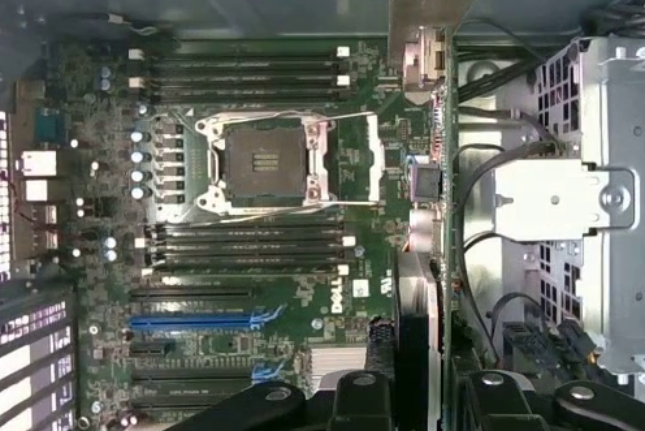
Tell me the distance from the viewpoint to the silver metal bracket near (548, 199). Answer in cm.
30.7 cm.
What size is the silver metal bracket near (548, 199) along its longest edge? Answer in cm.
8.5 cm.
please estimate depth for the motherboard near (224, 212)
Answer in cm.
37.7 cm.
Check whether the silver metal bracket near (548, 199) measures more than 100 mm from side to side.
No.
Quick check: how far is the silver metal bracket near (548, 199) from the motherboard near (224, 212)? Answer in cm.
22.9 cm.
